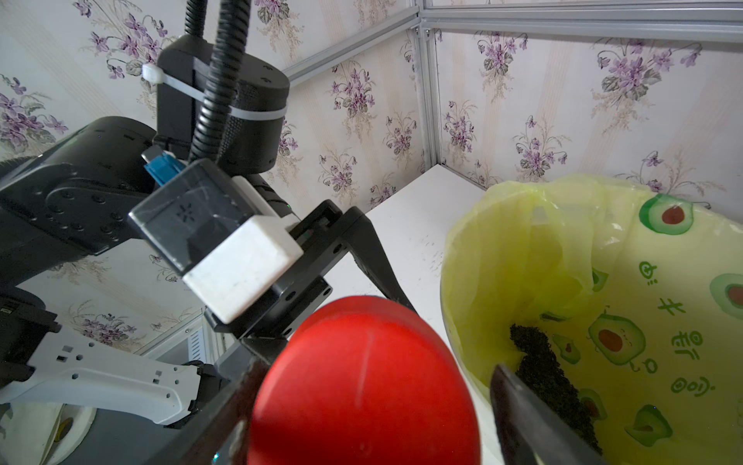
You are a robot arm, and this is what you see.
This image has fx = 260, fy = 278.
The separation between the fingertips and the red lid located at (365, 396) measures 2.4 cm.
